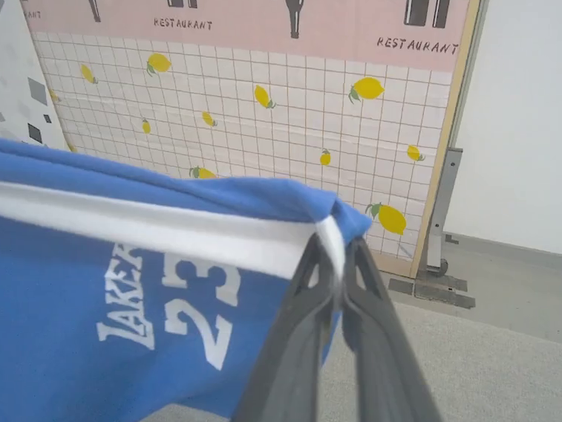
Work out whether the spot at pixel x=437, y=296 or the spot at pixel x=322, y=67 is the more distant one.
The spot at pixel x=437, y=296, by depth.
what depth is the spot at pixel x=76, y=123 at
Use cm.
Somewhere near 133.5 cm.
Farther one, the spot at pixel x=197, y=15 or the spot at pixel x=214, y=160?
Looks like the spot at pixel x=214, y=160.
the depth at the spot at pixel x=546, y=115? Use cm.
Its depth is about 86.4 cm.
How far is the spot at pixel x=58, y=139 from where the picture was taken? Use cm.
Somewhere near 141.2 cm.
